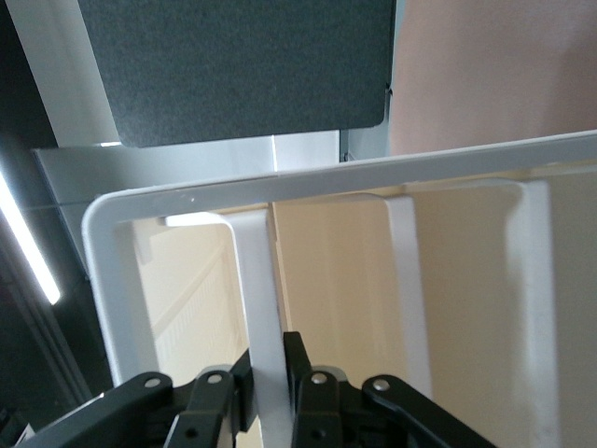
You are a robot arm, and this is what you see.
I'm wondering how far point column 414, row 339 is from point column 377, row 315. In centimetres, please.
Answer: 3.1 centimetres
Find the distance between point column 457, row 350 and the camera. In centimetres, please.
Answer: 21.5 centimetres
the depth at point column 414, row 339? In centimetres, please.
Answer: 17.2 centimetres
